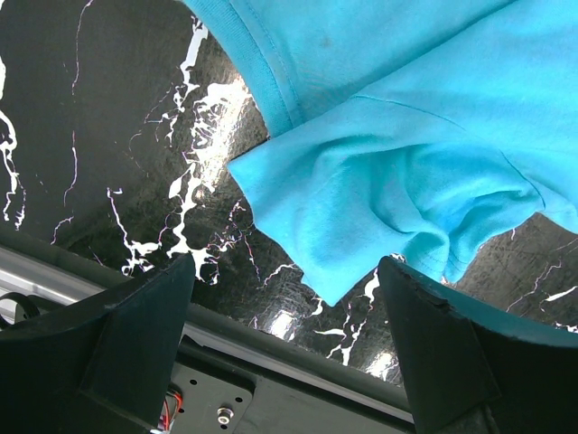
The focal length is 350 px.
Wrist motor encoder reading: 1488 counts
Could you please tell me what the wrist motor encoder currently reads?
It reads 1488 counts.
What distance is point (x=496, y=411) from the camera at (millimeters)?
About 68 mm
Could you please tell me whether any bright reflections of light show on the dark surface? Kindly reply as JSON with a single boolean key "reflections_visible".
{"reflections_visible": true}
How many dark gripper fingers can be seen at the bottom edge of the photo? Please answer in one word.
Two
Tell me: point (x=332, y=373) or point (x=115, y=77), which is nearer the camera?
Point (x=115, y=77)
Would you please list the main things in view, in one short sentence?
There is a bright blue piece of fabric, a black marble-patterned surface with white veins, a metallic bar along its edge, two dark gripper fingers, and some red wiring.
